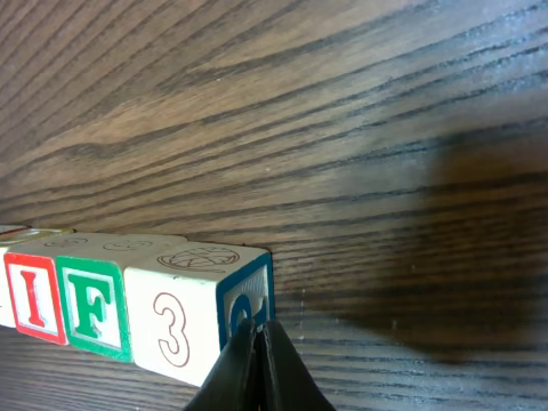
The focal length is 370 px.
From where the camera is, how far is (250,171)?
0.360 ft

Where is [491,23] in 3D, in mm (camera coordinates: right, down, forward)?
(46, -38, 79)

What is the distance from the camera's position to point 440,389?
9.6cm

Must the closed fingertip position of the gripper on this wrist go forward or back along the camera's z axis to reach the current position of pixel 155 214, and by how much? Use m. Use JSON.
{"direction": "forward", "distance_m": 0.035}

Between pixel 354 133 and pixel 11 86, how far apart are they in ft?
0.497

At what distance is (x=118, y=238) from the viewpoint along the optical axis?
13.2cm

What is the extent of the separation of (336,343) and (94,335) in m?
0.072

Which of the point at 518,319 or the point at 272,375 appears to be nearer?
the point at 272,375

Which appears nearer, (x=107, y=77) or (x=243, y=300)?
(x=243, y=300)

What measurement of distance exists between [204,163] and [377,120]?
54mm

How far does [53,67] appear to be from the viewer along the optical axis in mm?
141

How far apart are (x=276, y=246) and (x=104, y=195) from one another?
7.4cm

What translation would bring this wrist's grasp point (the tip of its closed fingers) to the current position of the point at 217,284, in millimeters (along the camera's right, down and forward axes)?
(-9, -16, -9)

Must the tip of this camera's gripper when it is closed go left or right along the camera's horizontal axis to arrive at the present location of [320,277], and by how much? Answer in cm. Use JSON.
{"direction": "right", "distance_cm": 1.8}

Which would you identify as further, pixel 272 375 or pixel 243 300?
pixel 243 300

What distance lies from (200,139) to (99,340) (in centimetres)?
6.8

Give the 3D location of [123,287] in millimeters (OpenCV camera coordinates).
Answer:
(-41, 22, 99)

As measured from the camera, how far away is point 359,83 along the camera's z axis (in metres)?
0.092

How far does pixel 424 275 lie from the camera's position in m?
0.093

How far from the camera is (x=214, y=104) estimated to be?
0.366ft

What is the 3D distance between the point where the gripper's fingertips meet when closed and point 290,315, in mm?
20

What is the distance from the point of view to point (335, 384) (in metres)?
0.109

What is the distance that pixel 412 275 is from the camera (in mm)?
95

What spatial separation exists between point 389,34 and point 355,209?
4.3 centimetres

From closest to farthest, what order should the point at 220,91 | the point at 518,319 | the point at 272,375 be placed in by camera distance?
the point at 272,375 < the point at 518,319 < the point at 220,91

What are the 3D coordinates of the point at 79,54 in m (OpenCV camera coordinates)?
(-0.073, -0.056, 0.134)

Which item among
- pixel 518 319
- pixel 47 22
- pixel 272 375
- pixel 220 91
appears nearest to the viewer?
pixel 272 375
